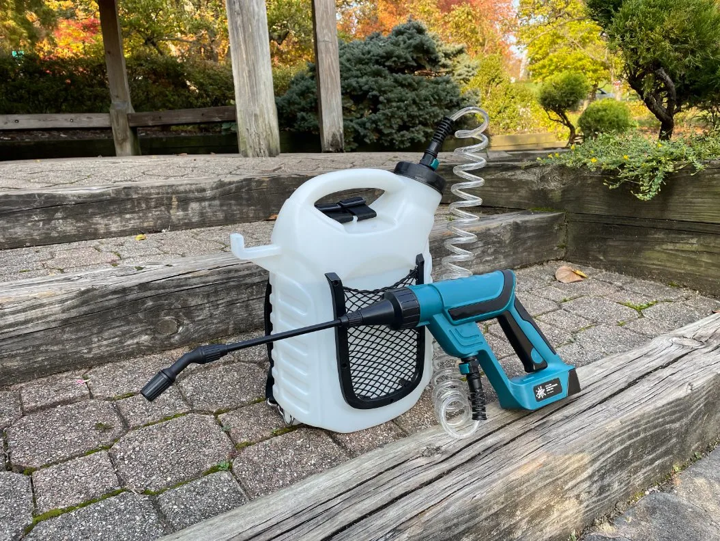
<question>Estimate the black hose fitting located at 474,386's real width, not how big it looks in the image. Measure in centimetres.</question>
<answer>Around 2.1 cm, I'd say.</answer>
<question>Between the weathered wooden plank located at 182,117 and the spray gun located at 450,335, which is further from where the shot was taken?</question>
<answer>Probably the weathered wooden plank.</answer>
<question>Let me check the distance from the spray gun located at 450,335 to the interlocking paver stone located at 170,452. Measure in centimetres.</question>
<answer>Roughly 52.3 cm.</answer>
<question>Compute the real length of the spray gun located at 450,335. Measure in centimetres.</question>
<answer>Estimated 66.2 cm.</answer>
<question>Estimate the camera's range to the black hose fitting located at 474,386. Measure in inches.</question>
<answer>38.6 in, roughly.</answer>
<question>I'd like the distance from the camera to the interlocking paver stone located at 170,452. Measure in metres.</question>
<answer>Looks like 1.072 m.</answer>
